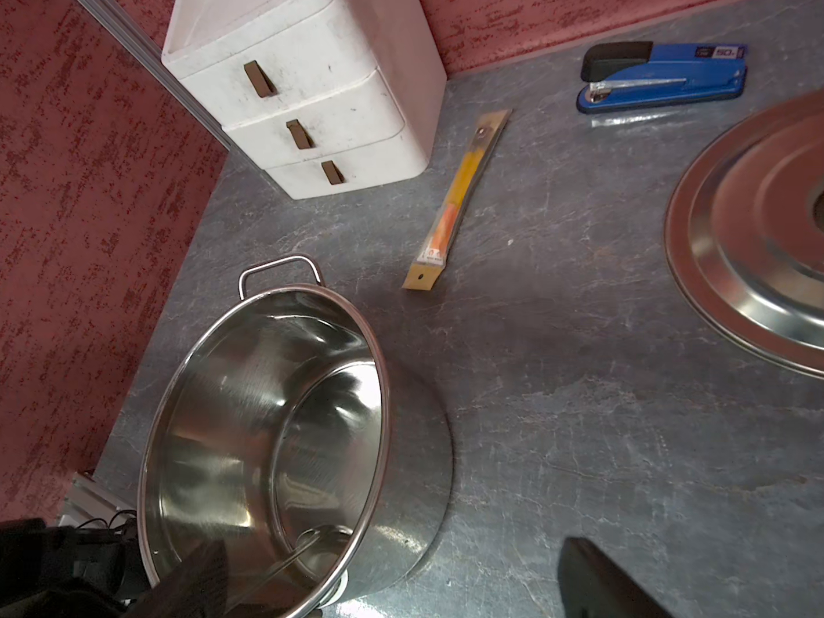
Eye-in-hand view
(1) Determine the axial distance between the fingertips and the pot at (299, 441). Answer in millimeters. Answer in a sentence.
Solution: The forward distance from the fingertips along the gripper's axis to the pot is 322mm.
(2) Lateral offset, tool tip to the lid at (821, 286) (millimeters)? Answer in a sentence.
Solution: Measured sideways from the fingers, the position of the lid at (821, 286) is 336mm right.
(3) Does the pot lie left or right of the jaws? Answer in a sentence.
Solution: Horizontally, the pot is offset from the gripper to the left.
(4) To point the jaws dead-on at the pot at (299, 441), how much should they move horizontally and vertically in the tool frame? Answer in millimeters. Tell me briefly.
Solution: It's 113mm left and 232mm down in the gripper's frame.
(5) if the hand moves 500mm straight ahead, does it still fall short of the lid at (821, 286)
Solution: No.
